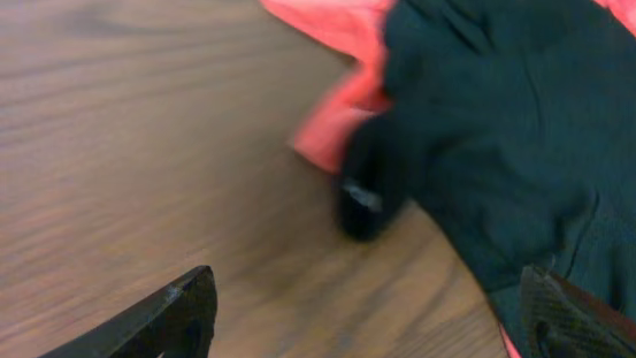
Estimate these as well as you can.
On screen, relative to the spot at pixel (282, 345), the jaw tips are higher.
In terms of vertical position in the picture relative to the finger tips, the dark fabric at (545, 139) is further up.
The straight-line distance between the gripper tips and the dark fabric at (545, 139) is 6.8 in.
